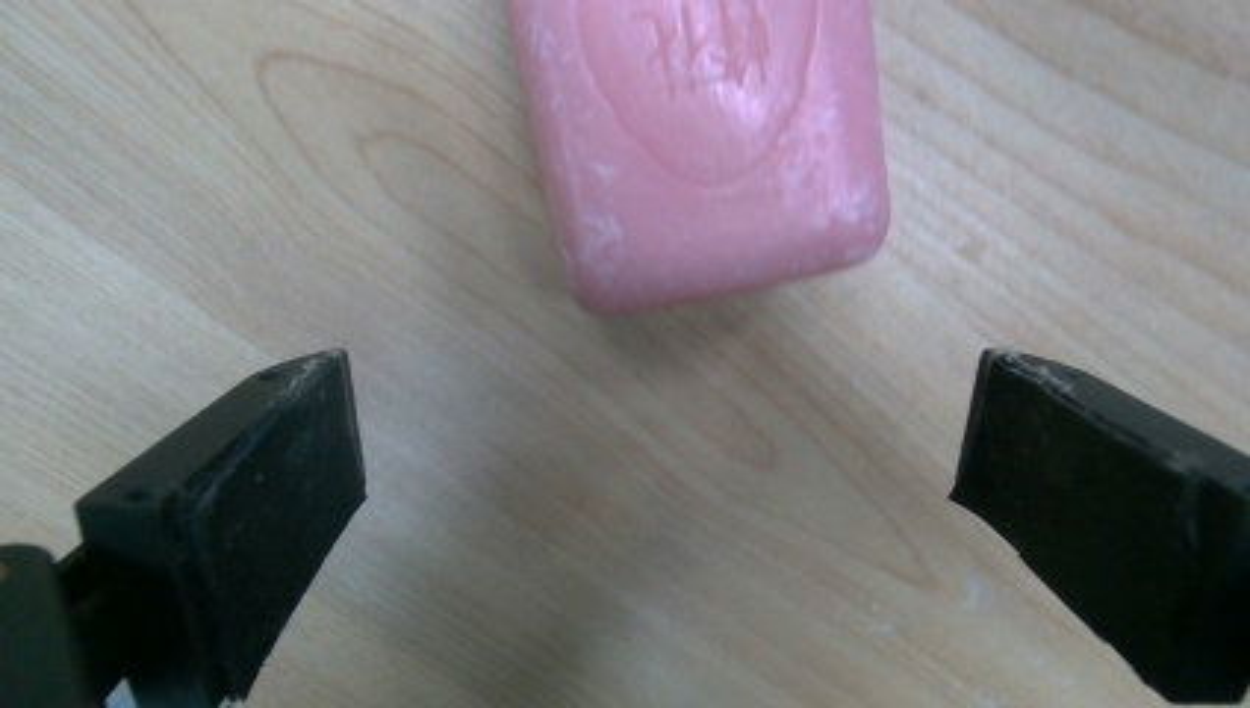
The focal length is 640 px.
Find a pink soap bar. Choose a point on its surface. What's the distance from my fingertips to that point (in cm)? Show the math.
Where the fingertips would meet: pixel (674, 390), depth: about 11.2 cm
Pink soap bar: pixel (706, 110), depth: about 8.8 cm
Forward = object depth - fingertip depth = 8.8 - 11.2 = -2.4 cm
Right of the fingertips: about 0.2 cm
Down from the fingertips: about -4.0 cm
Distance = sqrt(forward^2 + right^2 + down^2) = sqrt((-2.4)^2 + 0.2^2 + (-4.0)^2) = 4.7 cm
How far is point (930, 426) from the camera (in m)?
0.132
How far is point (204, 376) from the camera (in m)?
0.128
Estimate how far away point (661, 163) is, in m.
0.090
